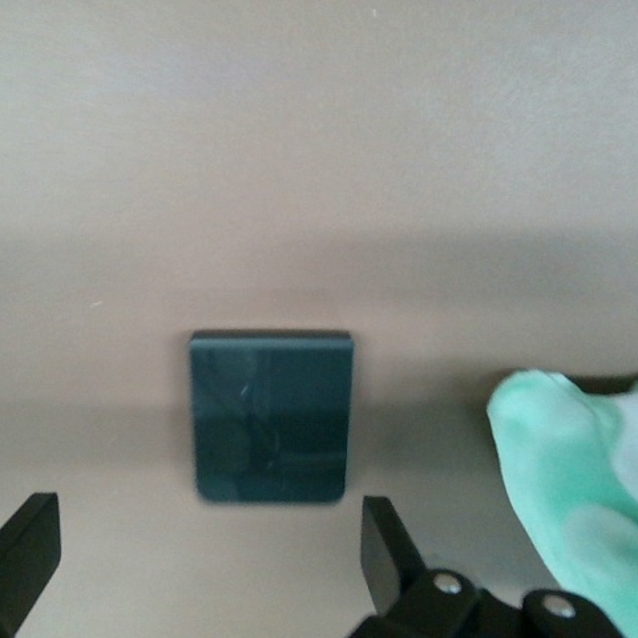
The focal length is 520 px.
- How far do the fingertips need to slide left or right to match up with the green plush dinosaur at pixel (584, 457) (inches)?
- 5.3 inches right
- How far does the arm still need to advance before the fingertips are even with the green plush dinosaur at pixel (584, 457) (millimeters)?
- 22 millimeters
